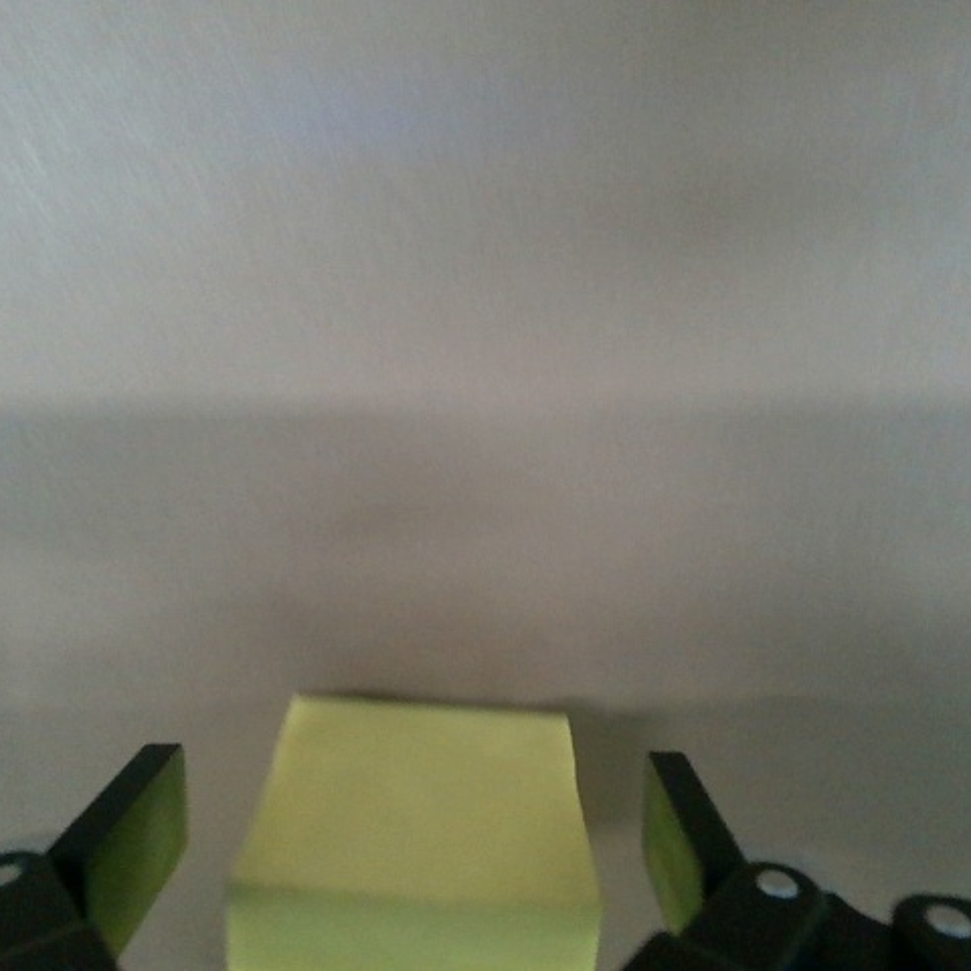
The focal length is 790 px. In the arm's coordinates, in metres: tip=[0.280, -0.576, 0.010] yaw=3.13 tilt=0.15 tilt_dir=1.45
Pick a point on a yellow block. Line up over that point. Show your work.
Yellow block: pixel (411, 840)
Where the gripper would land: (416, 790)
Offset right in the picture ~ 0.002 m
Offset up in the picture ~ 0.009 m, after correcting for the viewing angle (in raw pixels, the point is below the landing spot)
Picture right, in the arm's axes = (cos(yaw), sin(yaw)) = (cos(3.13), sin(3.13)) = (-1.000, 0.012)
Picture up, in the arm's axes = (-sin(yaw), cos(yaw)) = (-0.012, -1.000)
Move = offset right * picture right + offset up * picture up = 0.002 * (-1.000, 0.012) + 0.009 * (-0.012, -1.000) = (-0.002, -0.009) m
Target = tip + move = (0.280, -0.576) + (-0.002, -0.009) = (0.278, -0.585) m
Distance to move = sqrt((-0.002)**2 + (-0.009)**2) = 0.009 m
Lined up to begin with (within 0.02 m)? 0.009 < 0.02, so yes
